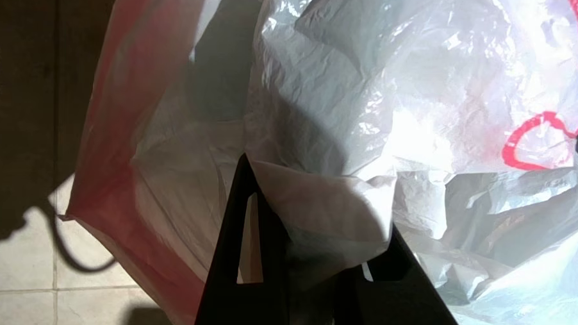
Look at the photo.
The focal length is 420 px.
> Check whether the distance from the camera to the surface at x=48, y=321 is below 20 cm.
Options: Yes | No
No
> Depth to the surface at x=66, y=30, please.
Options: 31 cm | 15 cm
31 cm
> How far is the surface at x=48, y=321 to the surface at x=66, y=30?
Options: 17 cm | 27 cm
27 cm
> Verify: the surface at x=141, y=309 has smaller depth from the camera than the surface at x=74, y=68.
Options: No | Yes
No
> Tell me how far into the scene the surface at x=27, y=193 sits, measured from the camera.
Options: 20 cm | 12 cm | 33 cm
33 cm
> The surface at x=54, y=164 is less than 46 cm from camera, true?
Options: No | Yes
Yes
